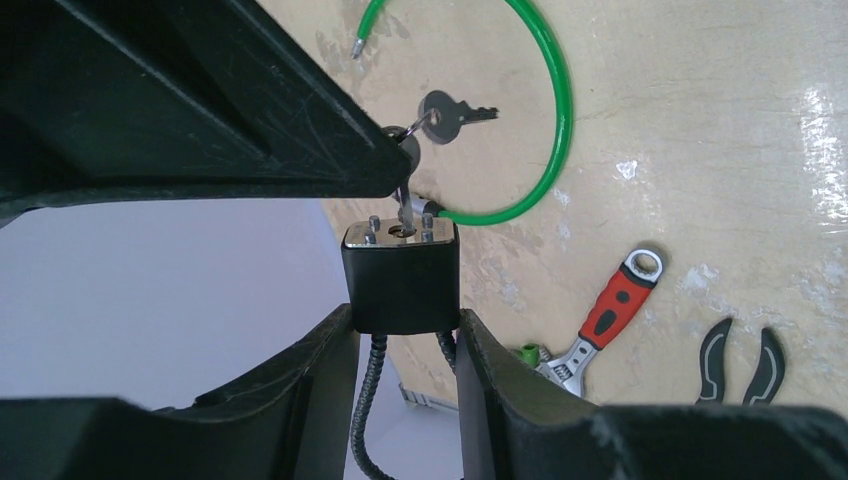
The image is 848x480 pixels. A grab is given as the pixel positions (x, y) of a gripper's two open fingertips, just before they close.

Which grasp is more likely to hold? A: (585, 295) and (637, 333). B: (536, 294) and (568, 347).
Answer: A

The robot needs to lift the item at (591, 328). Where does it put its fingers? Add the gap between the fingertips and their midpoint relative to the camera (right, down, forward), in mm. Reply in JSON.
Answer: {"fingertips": [[583, 301], [631, 336]], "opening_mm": 55, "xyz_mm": [179, 76, 434]}

